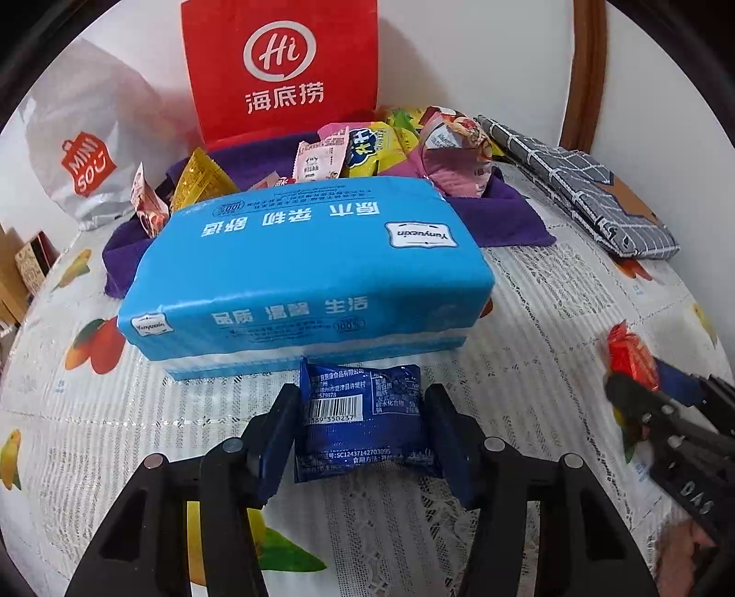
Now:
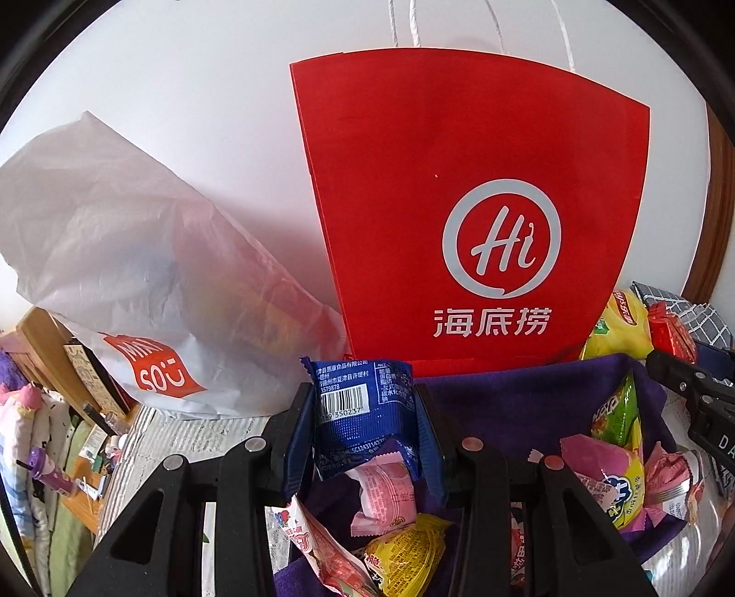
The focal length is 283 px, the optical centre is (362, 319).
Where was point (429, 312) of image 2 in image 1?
[242, 97]
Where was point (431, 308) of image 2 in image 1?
[242, 94]
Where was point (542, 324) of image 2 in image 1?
[320, 94]
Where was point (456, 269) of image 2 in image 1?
[252, 69]
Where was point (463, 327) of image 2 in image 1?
[264, 103]
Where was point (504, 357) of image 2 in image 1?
[300, 122]
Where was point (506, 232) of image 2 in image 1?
[277, 44]
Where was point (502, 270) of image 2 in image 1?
[279, 64]
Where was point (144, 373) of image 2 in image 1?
[81, 178]
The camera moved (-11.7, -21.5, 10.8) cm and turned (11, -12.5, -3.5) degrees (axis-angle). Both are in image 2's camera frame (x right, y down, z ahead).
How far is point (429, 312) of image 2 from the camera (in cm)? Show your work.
Same point in image 1: (242, 97)
Lens distortion: too large to triangulate
Depth ≈ 19.7 cm
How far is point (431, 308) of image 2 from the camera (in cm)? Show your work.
Same point in image 1: (242, 94)
Lens distortion: too large to triangulate
Depth ≈ 19.5 cm
